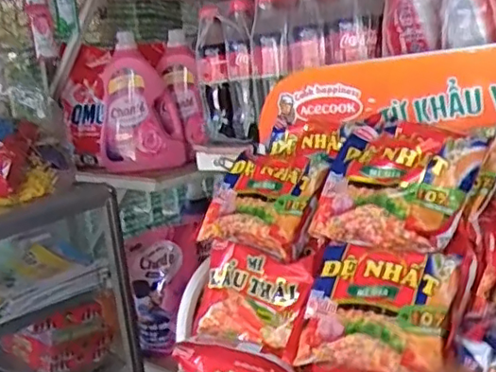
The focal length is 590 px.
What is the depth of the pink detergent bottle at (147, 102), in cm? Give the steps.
Endpoints: (131, 31), (131, 172)
Actual size ≈ 38.0 cm
Apparent size = 172 - 31 = 141 px
Distance = focal length * actual size / apparent size = 590 * 38.0 / 141 = 159.0 cm
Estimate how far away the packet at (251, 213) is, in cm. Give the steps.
Endpoints: (213, 192), (310, 213)
Actual size ≈ 10.2 cm
Apparent size = sqrt((310 - 213)^2 + (213 - 192)^2) = 99 px
Distance = focal length * actual size / apparent size = 590 * 10.2 / 99 = 60.8 cm
